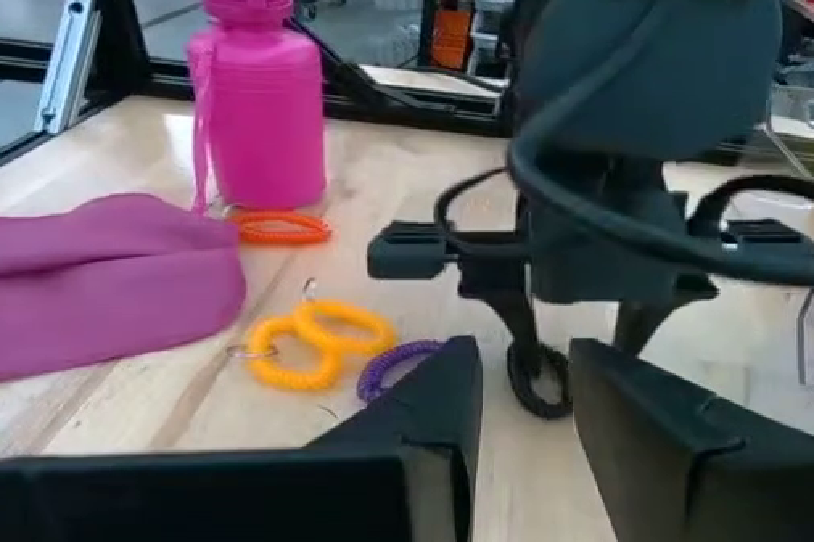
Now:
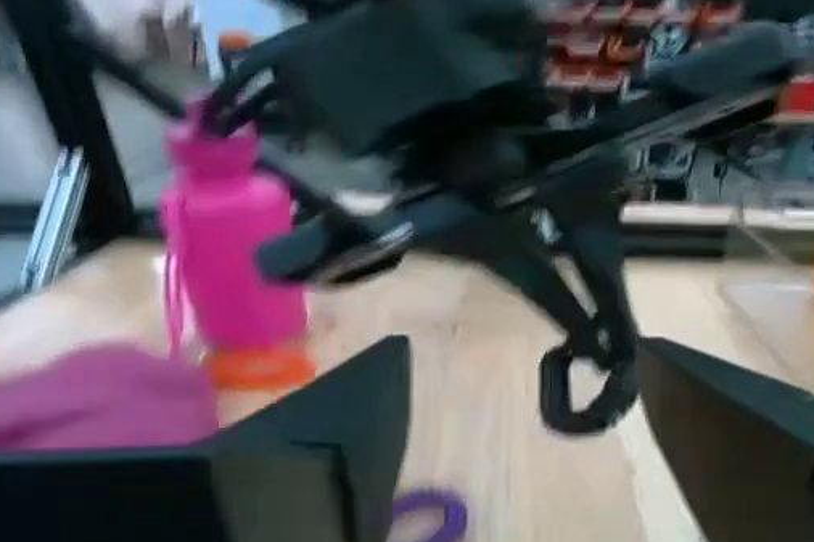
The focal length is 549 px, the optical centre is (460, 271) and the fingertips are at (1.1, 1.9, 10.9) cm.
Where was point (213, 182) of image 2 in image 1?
[244, 34]
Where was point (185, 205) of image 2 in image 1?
[216, 55]
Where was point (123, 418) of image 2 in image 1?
[153, 263]
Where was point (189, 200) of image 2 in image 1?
[219, 50]
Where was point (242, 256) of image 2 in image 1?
[270, 116]
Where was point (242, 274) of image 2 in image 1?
[268, 135]
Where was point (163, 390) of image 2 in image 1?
[190, 239]
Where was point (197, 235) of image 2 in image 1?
[225, 90]
